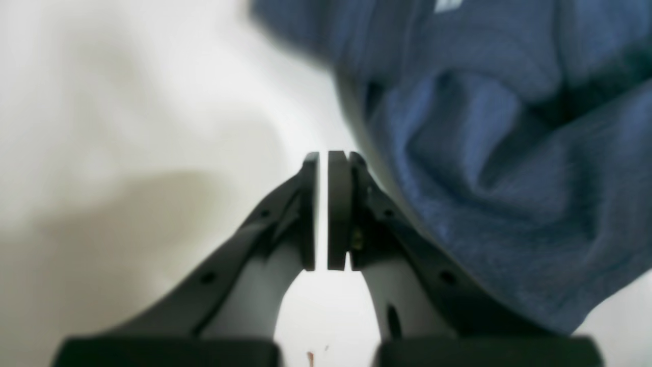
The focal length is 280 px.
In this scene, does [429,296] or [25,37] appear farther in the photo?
[25,37]

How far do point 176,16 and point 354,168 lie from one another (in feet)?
0.530

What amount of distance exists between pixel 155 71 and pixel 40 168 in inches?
3.52

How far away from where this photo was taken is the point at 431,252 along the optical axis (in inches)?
2.71

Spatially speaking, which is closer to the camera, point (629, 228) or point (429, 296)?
point (429, 296)

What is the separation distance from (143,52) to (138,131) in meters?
0.049

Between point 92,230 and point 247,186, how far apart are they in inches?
3.71

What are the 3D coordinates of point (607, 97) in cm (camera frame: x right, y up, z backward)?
(17.1, 5.5, -16.8)

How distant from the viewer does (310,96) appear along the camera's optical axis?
17.1 cm

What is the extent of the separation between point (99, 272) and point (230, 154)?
0.335ft

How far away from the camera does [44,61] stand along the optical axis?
166 mm

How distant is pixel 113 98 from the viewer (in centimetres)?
16.7

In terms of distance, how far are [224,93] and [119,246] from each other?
110 millimetres

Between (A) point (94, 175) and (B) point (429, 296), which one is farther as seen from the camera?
(A) point (94, 175)

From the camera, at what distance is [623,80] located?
0.558 ft

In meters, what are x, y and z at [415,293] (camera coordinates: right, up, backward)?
(0.019, -0.025, -0.063)

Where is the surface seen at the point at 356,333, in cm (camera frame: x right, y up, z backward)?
(1.5, -8.5, -16.0)

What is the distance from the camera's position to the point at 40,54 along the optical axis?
0.166 m

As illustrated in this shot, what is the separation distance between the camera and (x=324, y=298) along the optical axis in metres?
0.161

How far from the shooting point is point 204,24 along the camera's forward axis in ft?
0.564

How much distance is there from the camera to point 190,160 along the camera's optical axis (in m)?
0.166
